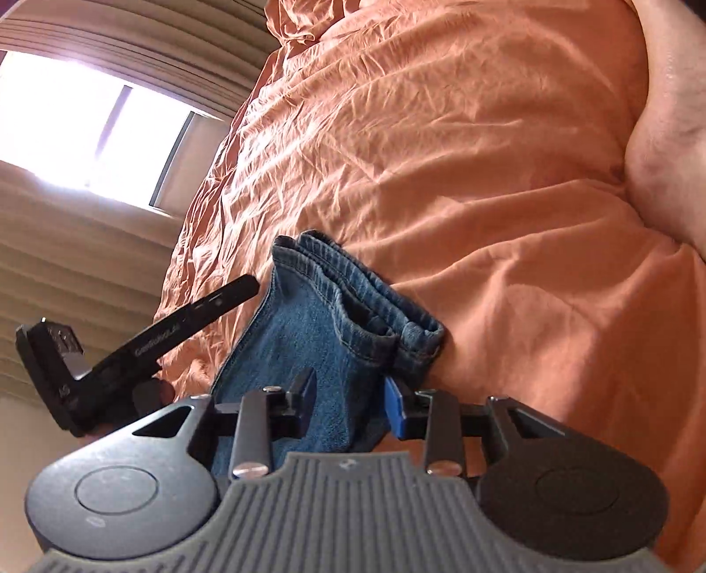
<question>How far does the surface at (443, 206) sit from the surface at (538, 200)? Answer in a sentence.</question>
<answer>In the real scene, the surface at (538, 200) and the surface at (443, 206) are separated by 5.1 cm, point to point.</answer>
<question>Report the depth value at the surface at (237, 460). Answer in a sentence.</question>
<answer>Looking through the camera, the surface at (237, 460) is about 6.0 cm away.</answer>
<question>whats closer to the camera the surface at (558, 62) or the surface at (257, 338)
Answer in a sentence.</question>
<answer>Out of the surface at (558, 62) and the surface at (257, 338), closest to the camera is the surface at (558, 62).</answer>
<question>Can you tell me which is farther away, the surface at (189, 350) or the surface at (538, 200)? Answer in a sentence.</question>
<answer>In this photo, of the surface at (189, 350) and the surface at (538, 200), the more distant one is the surface at (189, 350).</answer>
